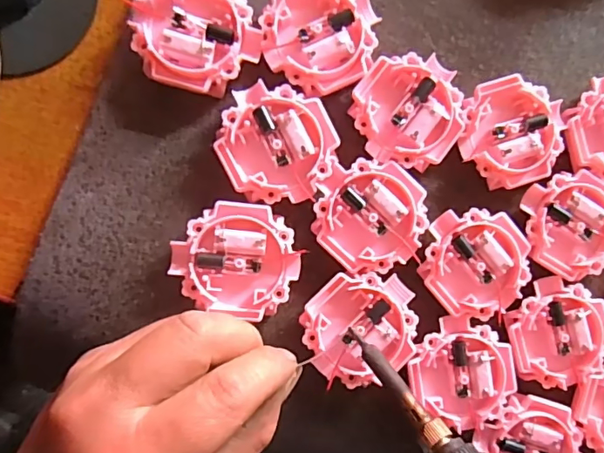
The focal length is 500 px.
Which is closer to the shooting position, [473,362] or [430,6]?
[473,362]

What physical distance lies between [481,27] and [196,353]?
209 millimetres

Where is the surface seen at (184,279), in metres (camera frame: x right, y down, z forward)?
(-0.050, 0.024, 0.230)

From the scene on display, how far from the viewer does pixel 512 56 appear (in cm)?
25.3

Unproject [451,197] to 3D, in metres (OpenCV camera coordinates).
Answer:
(0.077, -0.015, 0.249)

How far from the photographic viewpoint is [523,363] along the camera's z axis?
0.230m

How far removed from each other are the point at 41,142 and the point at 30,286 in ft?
0.217

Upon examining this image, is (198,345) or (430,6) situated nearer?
(198,345)

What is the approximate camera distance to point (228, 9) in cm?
23.9

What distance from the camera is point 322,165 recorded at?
0.236 meters

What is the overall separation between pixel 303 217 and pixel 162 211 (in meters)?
0.065

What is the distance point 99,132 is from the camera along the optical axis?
251 mm

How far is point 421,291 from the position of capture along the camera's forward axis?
23.2cm

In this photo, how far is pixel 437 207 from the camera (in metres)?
0.246

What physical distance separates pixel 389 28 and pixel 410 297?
0.442ft

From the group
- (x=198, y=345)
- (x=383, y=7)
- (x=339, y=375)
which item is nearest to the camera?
(x=198, y=345)

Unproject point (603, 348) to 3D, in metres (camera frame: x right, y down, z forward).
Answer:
(0.152, 0.061, 0.229)

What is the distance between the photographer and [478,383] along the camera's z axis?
0.740ft

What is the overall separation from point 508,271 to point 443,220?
0.041 metres

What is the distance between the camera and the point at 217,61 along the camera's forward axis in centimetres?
23.8

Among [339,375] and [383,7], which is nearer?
[339,375]

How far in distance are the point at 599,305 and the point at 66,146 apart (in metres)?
0.269

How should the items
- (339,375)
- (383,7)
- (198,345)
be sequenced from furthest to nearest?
1. (383,7)
2. (339,375)
3. (198,345)
